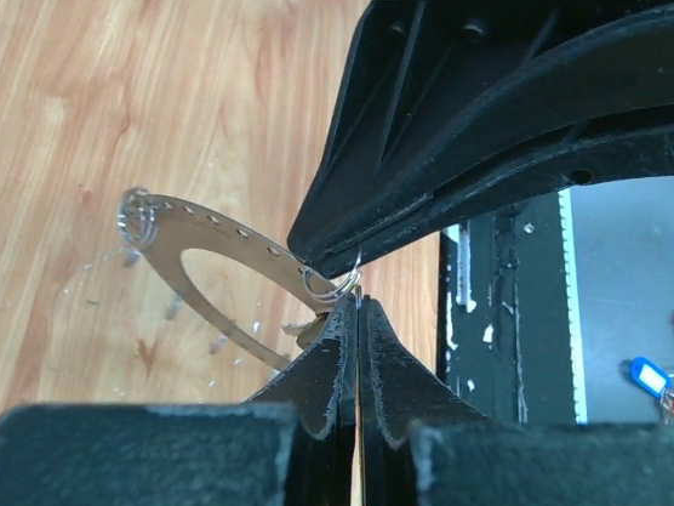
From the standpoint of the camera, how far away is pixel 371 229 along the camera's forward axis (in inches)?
5.71

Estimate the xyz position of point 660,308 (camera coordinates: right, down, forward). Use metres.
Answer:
(0.306, 0.053, 0.479)

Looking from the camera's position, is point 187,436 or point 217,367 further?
point 217,367

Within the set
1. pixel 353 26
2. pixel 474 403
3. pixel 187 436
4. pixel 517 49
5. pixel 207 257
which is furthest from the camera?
pixel 353 26

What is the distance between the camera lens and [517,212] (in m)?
0.453

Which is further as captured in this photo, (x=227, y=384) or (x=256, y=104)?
(x=256, y=104)

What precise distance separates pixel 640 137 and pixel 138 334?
30.7cm

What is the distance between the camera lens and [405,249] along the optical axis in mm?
415

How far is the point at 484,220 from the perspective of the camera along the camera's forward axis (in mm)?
447

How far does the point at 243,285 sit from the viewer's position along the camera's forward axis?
36.7cm

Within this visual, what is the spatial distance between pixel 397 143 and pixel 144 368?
25.7 cm

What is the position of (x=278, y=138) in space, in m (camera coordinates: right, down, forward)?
(-0.045, -0.088, 0.409)

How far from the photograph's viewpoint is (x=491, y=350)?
1.354ft

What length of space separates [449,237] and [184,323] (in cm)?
21.8

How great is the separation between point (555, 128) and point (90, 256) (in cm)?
31.0

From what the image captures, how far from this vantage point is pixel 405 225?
14.3 centimetres

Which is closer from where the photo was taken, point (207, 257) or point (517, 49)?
point (517, 49)

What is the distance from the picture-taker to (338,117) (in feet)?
0.511

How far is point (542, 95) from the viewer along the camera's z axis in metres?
0.105

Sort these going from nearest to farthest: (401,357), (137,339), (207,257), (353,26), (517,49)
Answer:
1. (401,357)
2. (517,49)
3. (137,339)
4. (207,257)
5. (353,26)

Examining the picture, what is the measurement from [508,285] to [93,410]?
430mm

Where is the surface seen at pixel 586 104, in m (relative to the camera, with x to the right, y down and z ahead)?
(0.051, -0.030, 0.105)

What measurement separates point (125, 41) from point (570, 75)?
0.378m
